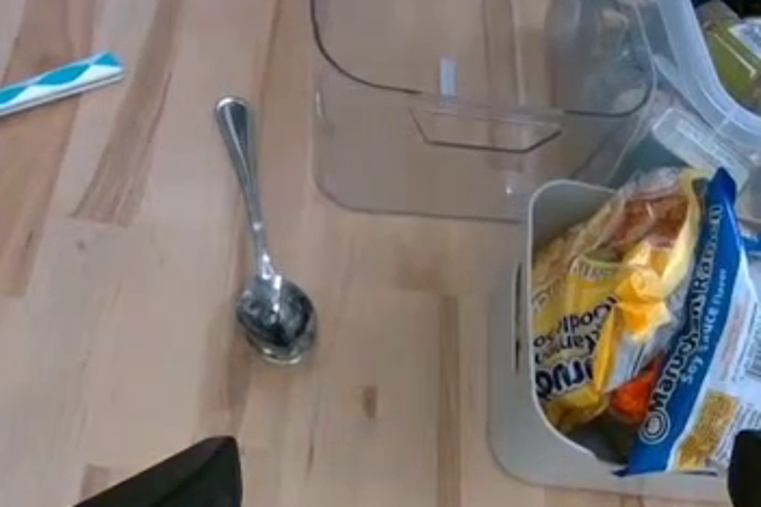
| distance from fingertips to the handle at (96, 72) | 39 cm |
